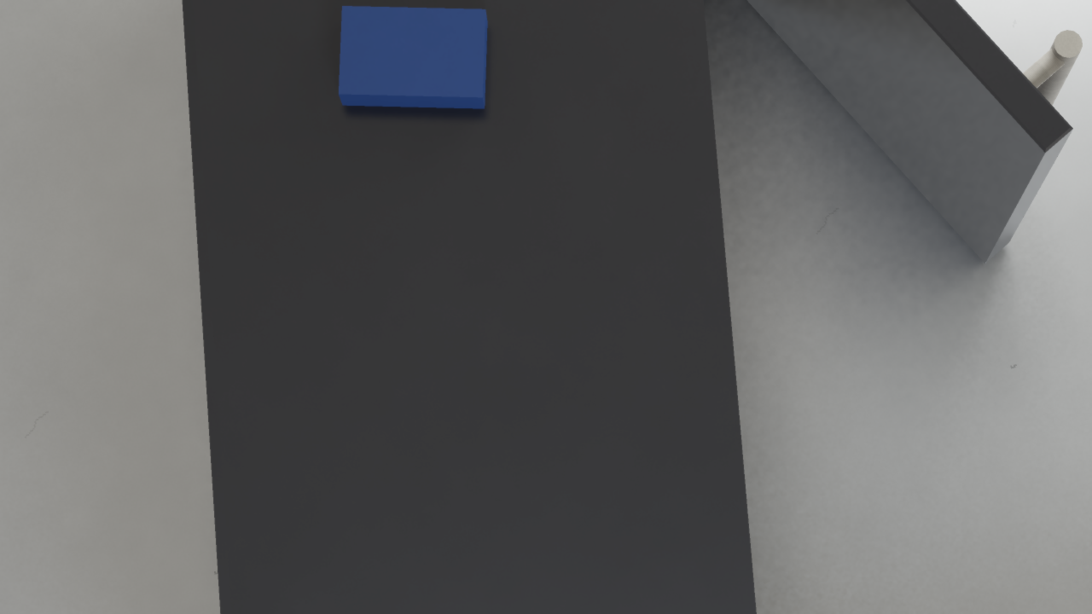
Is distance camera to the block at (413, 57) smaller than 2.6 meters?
Yes
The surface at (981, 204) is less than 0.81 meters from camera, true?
No
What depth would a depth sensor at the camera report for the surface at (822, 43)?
The surface at (822, 43) has a depth from the camera of 1.53 meters.
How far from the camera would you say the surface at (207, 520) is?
The surface at (207, 520) lies at roughly 1.57 meters from the camera.
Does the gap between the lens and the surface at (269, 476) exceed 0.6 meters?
Yes
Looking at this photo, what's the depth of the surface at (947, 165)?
The photo places the surface at (947, 165) at a depth of 1.50 meters.
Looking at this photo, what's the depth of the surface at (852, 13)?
The distance from the camera to the surface at (852, 13) is 1.45 meters.
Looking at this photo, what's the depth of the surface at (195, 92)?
Measured from the camera, the surface at (195, 92) is 1.36 meters away.
